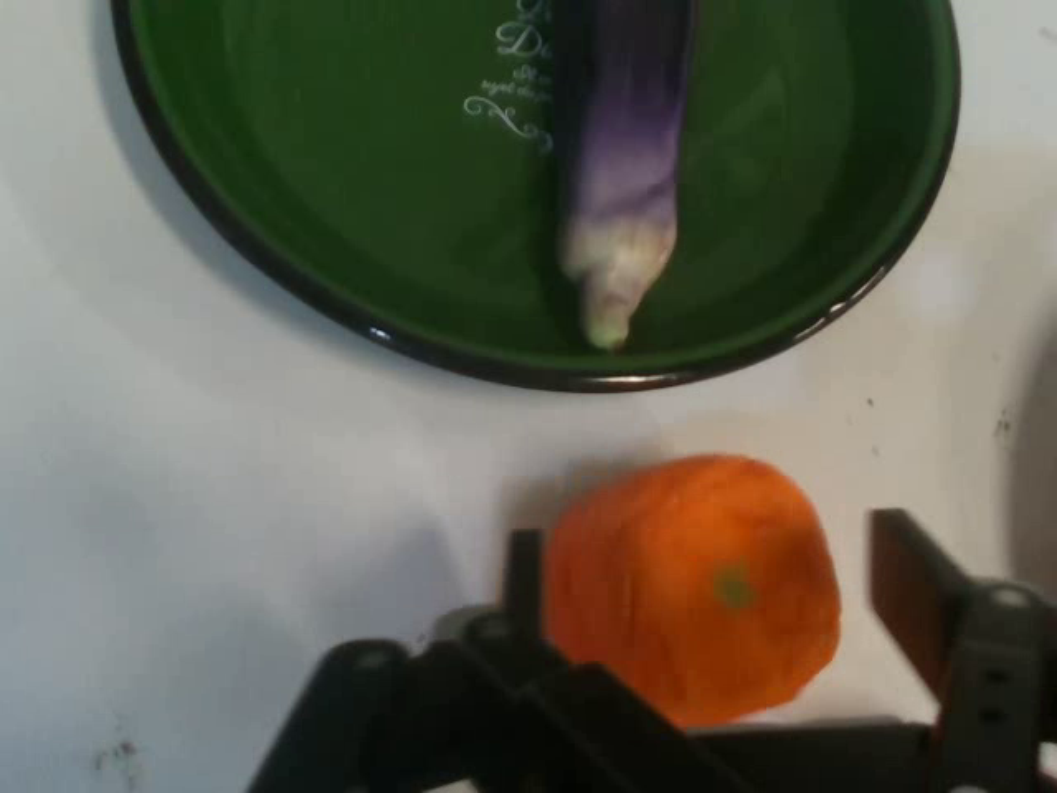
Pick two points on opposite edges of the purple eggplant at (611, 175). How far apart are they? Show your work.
Actual span ≈ 2.9 cm
Edge pixels: (562, 175), (676, 175)
Span in pixels = 676 - 562 = 114 px
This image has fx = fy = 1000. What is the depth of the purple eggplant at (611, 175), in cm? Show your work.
Depth = focal length * actual span / span in pixels = 1000 * 2.9 / 114 = 25.4 cm
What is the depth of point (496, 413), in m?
0.251
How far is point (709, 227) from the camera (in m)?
0.274
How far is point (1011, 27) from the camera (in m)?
0.324
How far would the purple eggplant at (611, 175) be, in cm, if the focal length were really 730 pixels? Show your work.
Depth = focal length * actual span / span in pixels = 730 * 2.9 / 114 = 18.6 cm
